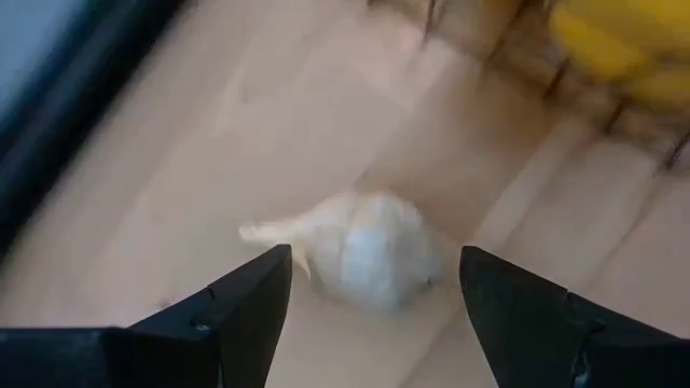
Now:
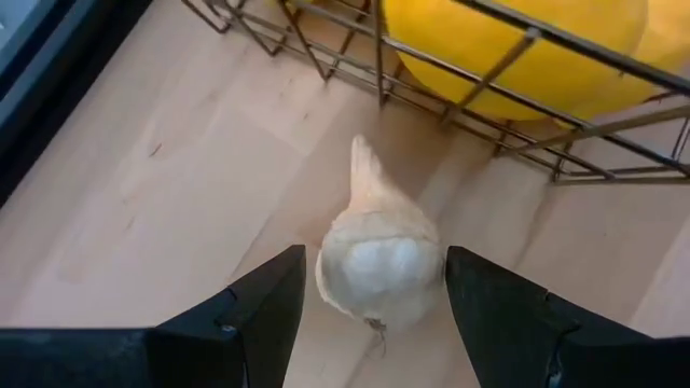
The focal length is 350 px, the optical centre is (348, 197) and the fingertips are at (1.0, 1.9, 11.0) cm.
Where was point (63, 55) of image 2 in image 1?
out of view
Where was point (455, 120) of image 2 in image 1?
[562, 95]
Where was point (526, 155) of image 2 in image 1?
[638, 140]
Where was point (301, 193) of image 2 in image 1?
[395, 153]
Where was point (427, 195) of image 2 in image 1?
[526, 173]
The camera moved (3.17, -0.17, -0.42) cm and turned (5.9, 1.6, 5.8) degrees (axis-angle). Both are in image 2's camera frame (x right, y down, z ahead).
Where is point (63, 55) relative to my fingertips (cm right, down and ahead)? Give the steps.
In image 1: out of view, so can't triangulate
Depth ≈ 13.6 cm
Right of the camera ≈ -11.2 cm
Down from the camera ≈ -5.6 cm
From the fingertips = (right, down, depth) - fingertips = (-11.2, -5.6, 13.6) - (1.0, 1.9, 11.0) = (-12.2, -7.5, 2.6) cm
Is that point where the fingertips would close? no
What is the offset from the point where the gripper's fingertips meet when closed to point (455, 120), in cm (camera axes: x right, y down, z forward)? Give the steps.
In image 1: (562, 95)
Lens distortion: small
Without the rotation = (562, 95) rotated by (-5.9, -1.6, -5.8) degrees = (534, 115)
Shift in x = 534 - 455 = 79 px
Pixels from centre = 534 - 348 = 186 px
Depth = (focal length · move right - pixels from centre · move ahead) / shift = (350 · 3.17 - 186 · (-0.42)) / 79 = (1109.5 - (-78.12)) / 79 = 1187.62 / 79 = 15.0 cm
Right of the camera = (x - centre x) · depth / focal length = (455 - 348) · 15.0 / 350 = 4.6 cm
Down from the camera = (y - centre y) · depth / focal length = (120 - 197) · 15.0 / 350 = -3.3 cm
From the fingertips = (right, down, depth) - fingertips = (4.6, -3.3, 15.0) - (1.0, 1.9, 11.0) = (3.6, -5.2, 4.0) cm
Is that point where the fingertips would close? no
